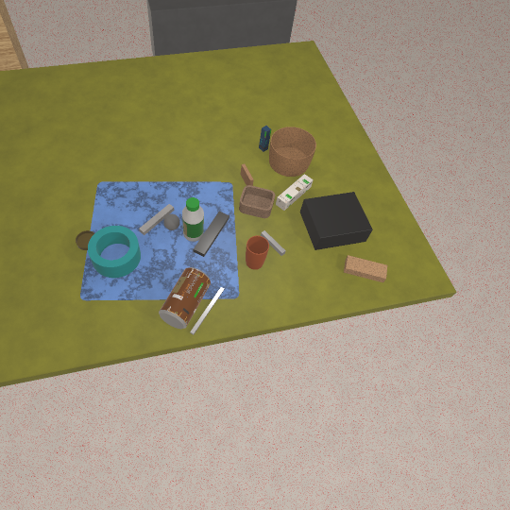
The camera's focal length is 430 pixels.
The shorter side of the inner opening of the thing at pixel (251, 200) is 5.8 centimetres.
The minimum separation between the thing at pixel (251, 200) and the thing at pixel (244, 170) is 1.1 centimetres.
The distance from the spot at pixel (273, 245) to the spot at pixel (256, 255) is 10.3 centimetres.
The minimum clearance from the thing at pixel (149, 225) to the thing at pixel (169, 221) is 1.4 centimetres.
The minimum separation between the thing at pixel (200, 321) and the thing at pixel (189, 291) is 1.6 centimetres.
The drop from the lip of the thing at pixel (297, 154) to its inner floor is 6.8 centimetres.
